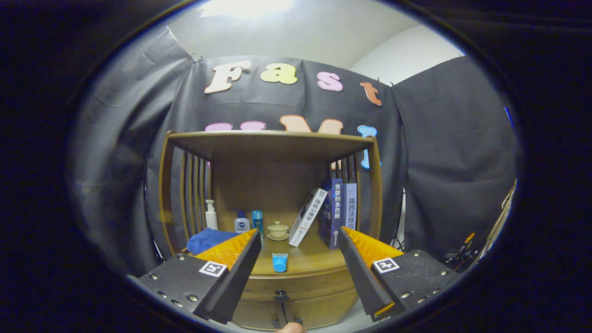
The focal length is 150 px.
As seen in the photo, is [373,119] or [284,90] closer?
[284,90]

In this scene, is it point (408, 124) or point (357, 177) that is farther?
point (408, 124)

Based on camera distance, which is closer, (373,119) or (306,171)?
(306,171)

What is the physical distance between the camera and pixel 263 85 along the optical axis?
771 millimetres

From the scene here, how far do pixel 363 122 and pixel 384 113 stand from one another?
1.008ft

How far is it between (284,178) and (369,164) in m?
0.37

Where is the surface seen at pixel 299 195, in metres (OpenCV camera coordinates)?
(-0.002, 0.114, 0.654)

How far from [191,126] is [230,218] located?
59.1cm

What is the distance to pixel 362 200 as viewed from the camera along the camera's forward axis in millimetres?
787

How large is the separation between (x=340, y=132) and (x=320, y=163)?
283 mm

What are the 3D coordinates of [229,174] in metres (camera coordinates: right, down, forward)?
(-0.307, 0.008, 0.609)

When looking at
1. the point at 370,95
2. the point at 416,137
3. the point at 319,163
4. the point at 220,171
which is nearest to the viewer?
the point at 220,171

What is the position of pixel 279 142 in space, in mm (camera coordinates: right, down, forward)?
(-54, -90, 387)

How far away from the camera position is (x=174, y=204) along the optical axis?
1.847 ft

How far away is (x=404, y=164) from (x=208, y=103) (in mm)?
1380

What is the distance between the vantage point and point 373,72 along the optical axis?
1308mm

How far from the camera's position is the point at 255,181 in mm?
627

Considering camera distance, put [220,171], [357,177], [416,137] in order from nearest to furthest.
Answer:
[357,177] < [220,171] < [416,137]

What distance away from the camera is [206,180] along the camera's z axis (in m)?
0.55

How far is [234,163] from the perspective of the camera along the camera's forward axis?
61.9 centimetres

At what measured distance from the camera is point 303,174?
0.67 meters

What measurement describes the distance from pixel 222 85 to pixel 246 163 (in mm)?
645

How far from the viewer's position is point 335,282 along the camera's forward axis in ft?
0.93
